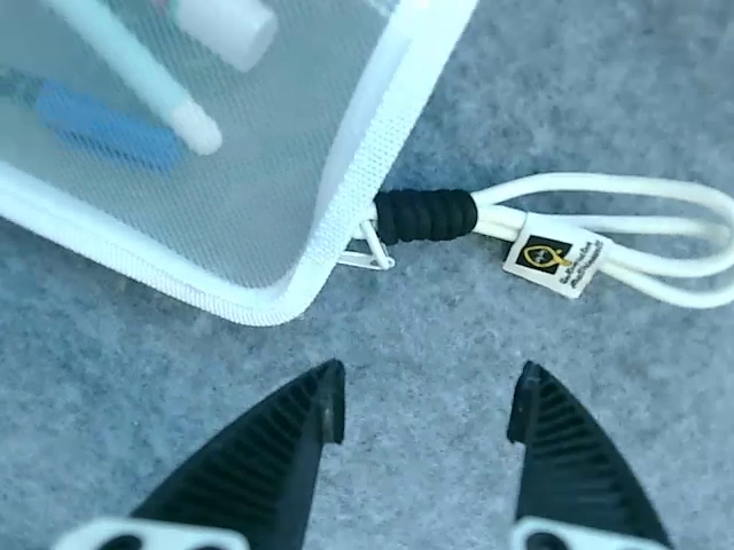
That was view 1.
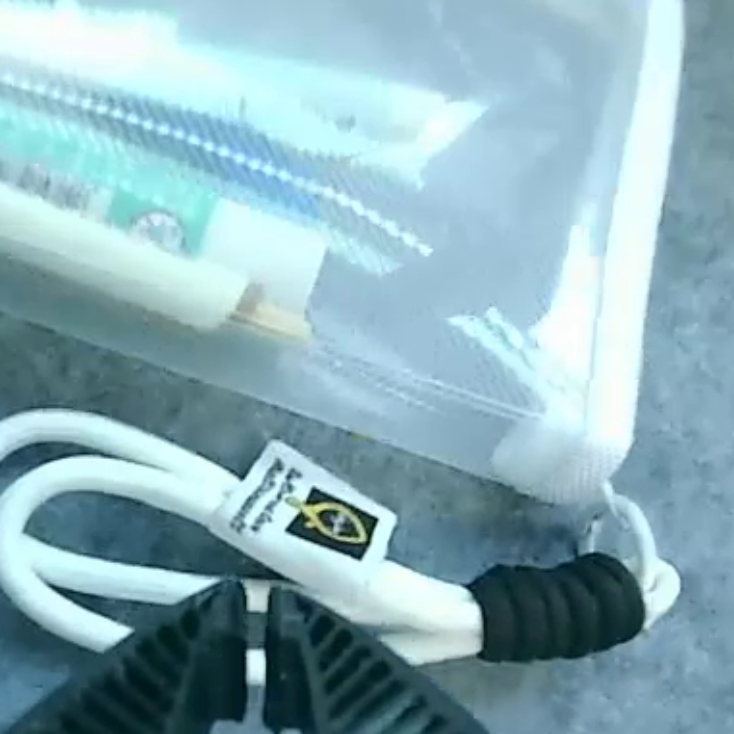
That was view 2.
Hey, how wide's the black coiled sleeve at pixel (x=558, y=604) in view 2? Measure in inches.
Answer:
0.6 in
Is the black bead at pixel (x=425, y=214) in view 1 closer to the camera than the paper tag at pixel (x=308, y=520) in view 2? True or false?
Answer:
False
